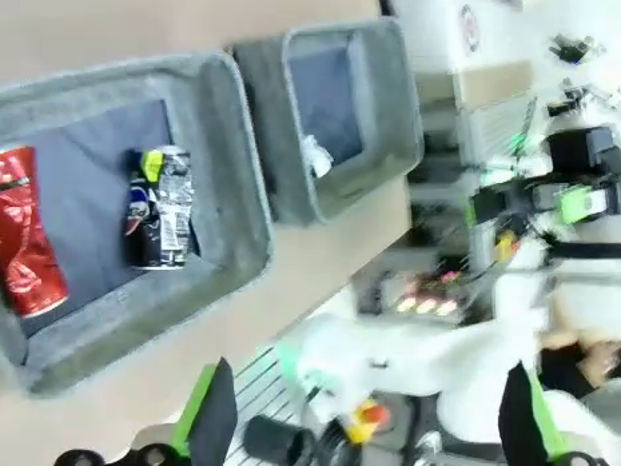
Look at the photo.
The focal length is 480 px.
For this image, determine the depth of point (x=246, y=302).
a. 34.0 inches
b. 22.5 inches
b. 22.5 inches
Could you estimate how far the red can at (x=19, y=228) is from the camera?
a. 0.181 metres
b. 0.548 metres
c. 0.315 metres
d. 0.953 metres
c. 0.315 metres
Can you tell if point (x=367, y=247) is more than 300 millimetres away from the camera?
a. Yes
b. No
a. Yes
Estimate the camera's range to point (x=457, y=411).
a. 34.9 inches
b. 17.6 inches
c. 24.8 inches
c. 24.8 inches
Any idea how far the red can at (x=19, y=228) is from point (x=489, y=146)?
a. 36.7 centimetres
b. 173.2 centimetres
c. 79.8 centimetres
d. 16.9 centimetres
b. 173.2 centimetres
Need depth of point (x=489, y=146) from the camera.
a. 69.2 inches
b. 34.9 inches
a. 69.2 inches
